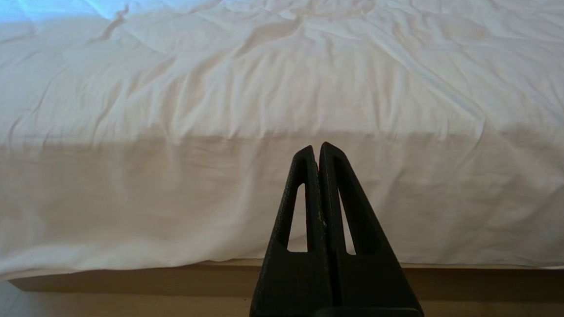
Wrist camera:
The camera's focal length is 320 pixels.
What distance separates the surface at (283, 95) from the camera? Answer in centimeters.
36.9 centimeters
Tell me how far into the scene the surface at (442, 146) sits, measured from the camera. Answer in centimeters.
34.7 centimeters
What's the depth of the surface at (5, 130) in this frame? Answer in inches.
14.9 inches
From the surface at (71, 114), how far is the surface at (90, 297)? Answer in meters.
0.620 meters
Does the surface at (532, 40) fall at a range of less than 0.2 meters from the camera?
no
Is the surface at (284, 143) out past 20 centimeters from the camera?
yes
